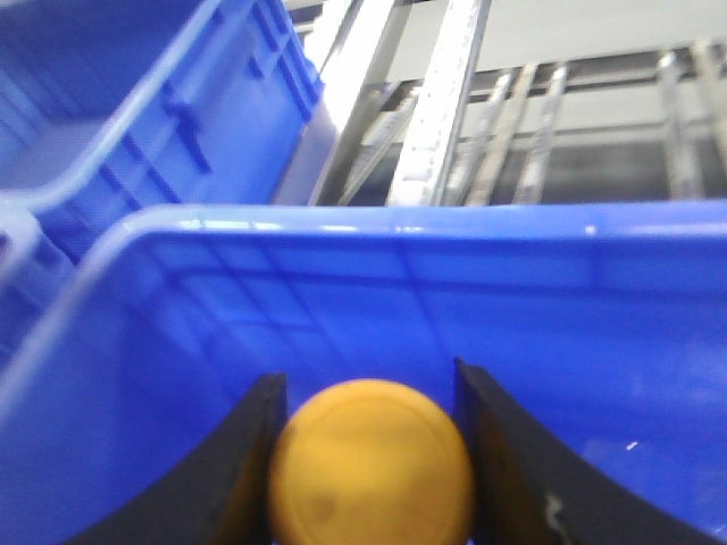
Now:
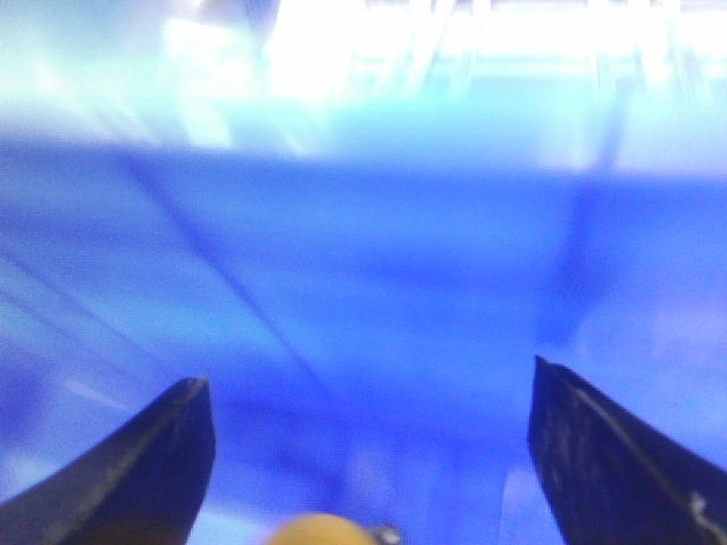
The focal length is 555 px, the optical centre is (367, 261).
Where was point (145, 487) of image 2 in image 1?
on the gripper
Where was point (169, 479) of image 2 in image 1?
on the gripper
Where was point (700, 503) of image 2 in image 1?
on the gripper
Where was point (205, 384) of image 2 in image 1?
on the gripper
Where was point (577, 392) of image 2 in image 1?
on the gripper
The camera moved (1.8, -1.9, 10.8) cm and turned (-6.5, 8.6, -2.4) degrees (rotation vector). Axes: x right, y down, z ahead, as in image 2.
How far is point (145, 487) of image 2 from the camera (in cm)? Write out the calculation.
Match in image 1: it moves with the camera, so can't triangulate
Estimated depth: about 8.6 cm
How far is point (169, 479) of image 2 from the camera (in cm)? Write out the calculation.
Match in image 1: it moves with the camera, so can't triangulate
Estimated depth: about 9.4 cm
